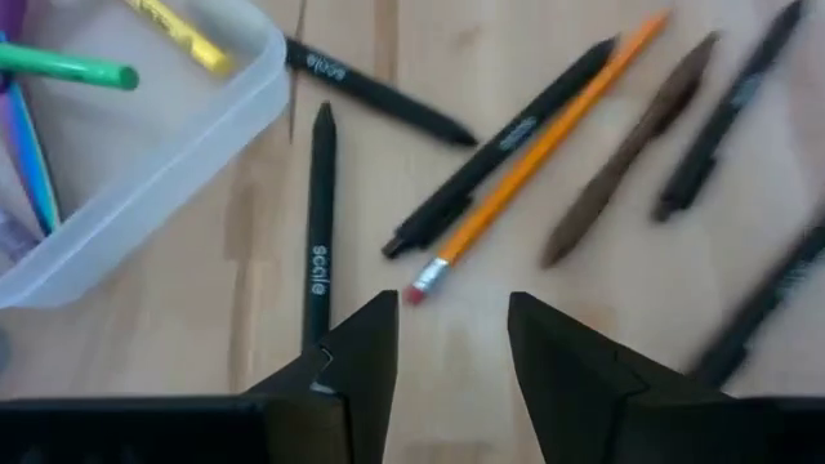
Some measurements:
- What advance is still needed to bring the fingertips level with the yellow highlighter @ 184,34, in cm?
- Still 10.3 cm.
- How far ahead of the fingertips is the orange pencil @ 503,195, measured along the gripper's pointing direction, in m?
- About 0.070 m.
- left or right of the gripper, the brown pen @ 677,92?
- From what I can see, right.
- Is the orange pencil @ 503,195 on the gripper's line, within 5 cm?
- Yep
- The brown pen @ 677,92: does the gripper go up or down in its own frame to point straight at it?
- The gripper should go up.
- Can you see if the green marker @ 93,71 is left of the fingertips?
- Yep
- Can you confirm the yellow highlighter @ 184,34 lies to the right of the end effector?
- Nope
